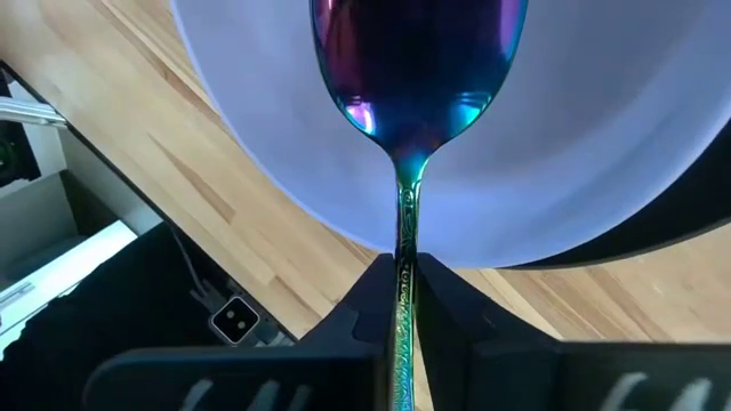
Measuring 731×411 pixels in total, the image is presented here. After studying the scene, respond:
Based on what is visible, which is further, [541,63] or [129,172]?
[129,172]

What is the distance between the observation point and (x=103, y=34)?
0.990 feet

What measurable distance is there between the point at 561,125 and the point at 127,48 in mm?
325

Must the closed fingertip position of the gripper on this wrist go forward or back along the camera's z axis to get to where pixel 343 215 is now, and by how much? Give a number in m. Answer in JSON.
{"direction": "forward", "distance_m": 0.043}

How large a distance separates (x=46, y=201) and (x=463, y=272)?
10.943 feet

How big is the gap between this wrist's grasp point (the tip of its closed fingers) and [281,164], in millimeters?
73

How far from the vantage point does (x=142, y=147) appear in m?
0.384

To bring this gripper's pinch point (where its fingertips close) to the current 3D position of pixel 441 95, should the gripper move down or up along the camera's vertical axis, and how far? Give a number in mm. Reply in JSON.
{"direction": "up", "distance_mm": 47}

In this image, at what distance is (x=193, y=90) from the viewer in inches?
11.08

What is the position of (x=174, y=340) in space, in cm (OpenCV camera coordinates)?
(-24.0, 16.3, 44.6)

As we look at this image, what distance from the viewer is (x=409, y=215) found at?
0.333ft

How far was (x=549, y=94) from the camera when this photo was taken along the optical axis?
15.1cm

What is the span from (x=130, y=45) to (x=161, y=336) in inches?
13.11

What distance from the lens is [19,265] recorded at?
263.8cm

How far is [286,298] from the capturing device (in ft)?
1.348

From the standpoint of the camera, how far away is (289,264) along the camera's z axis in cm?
36.1

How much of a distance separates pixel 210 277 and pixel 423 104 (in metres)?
0.436

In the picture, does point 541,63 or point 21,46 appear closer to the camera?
point 541,63

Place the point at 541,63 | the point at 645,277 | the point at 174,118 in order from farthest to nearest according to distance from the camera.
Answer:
1. the point at 174,118
2. the point at 645,277
3. the point at 541,63

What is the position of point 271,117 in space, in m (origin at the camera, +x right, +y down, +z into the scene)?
(-0.042, -0.037, 0.154)

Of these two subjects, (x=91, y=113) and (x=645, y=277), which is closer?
(x=645, y=277)

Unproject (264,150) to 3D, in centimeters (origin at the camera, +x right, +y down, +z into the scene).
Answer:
(-4.3, -2.3, 14.9)

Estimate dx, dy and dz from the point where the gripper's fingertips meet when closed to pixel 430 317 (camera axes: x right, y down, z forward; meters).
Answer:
(0.002, 0.006, -0.027)

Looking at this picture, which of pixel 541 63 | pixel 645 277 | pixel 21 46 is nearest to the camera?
pixel 541 63

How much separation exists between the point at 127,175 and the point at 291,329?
0.900 feet

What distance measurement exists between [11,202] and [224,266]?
295.4cm

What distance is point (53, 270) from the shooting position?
2396 millimetres
